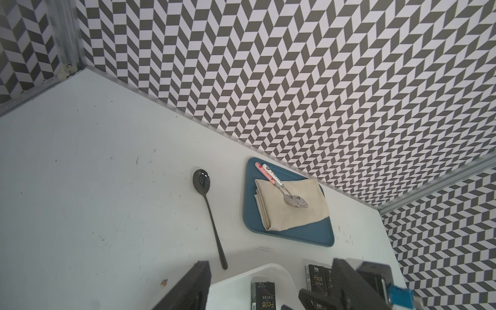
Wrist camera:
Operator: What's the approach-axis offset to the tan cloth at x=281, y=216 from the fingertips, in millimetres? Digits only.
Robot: 292
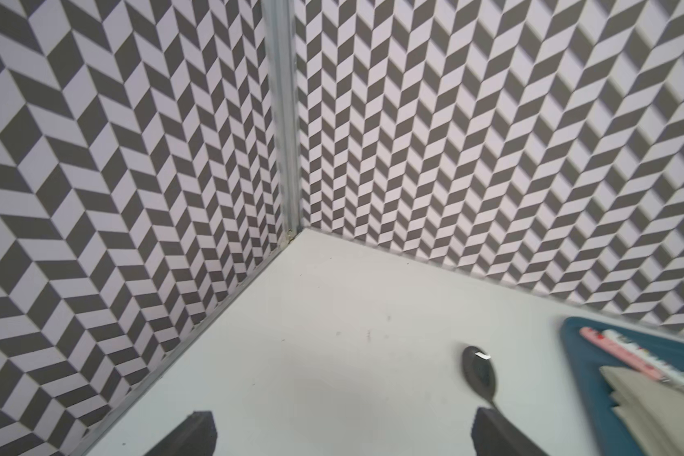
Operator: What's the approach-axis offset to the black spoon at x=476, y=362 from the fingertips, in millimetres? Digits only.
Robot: 167
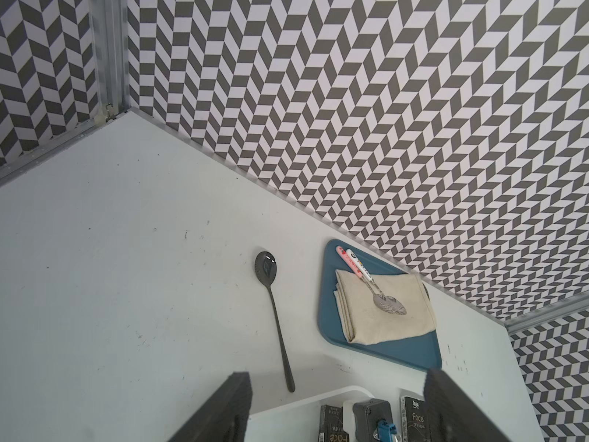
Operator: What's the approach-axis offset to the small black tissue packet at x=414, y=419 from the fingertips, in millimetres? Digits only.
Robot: 180
